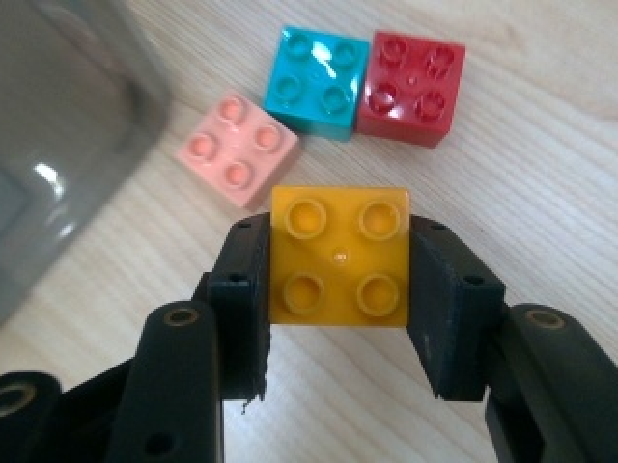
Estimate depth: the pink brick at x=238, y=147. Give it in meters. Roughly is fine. 0.15 m.
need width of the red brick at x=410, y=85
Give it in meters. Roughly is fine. 0.03 m.
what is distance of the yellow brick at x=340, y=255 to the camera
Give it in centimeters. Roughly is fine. 11 cm.
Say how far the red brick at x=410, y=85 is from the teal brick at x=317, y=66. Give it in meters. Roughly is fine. 0.03 m.
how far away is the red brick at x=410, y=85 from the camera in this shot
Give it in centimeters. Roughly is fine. 14 cm.
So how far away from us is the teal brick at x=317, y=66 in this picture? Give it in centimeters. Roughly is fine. 15 cm.
